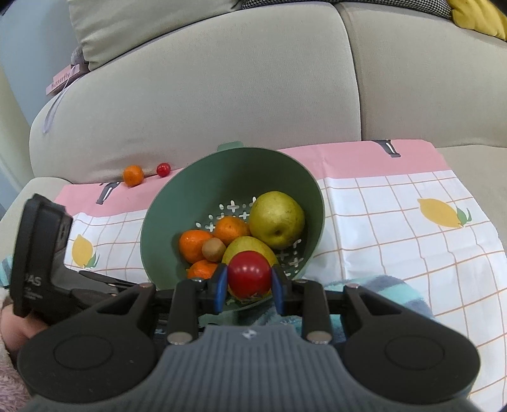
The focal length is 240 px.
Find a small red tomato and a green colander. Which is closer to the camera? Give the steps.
Small red tomato: pixel (249, 271), depth ≈ 13.0 cm
Green colander: pixel (222, 183), depth ≈ 31.5 cm
Comparison: 13.0 < 31.5
Answer: small red tomato
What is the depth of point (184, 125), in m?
0.421
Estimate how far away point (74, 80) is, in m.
0.453
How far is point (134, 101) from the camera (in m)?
0.406
